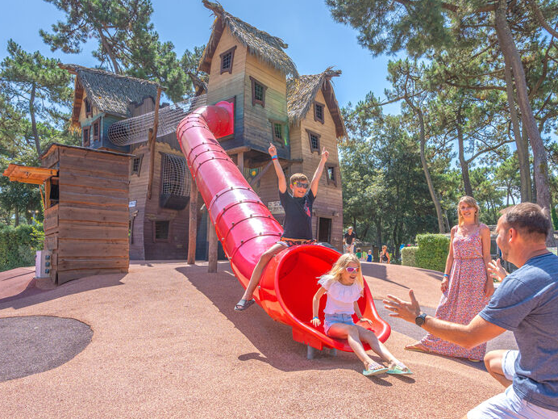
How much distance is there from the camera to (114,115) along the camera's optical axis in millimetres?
21764

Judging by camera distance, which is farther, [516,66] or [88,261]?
[516,66]

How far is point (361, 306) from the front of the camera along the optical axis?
4766 millimetres

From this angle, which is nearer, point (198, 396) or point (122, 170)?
point (198, 396)

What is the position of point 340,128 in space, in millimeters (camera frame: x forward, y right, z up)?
(22073, 3597, 4560)

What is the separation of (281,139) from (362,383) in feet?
53.6

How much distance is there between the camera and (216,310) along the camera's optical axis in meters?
6.18

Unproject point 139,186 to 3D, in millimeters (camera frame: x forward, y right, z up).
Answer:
(20515, -7058, 1094)

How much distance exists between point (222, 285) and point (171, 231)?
14.1 m

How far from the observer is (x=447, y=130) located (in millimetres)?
28508

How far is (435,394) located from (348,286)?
4.56 feet

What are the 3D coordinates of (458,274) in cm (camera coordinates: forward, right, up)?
(465, 228, -82)

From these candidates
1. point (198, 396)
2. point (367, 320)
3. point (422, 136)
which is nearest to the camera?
point (198, 396)

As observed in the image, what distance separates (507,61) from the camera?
1665 centimetres

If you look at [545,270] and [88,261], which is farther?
[88,261]

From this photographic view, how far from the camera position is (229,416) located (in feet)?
9.65

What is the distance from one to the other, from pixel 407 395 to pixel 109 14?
35.3 metres

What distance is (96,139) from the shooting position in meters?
21.9

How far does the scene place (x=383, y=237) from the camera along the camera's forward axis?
40.7 meters

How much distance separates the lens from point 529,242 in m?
2.01

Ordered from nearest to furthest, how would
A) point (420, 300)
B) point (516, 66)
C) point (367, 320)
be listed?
point (367, 320), point (420, 300), point (516, 66)

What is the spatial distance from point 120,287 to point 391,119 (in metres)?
30.2

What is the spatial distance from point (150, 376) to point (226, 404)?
3.82 feet
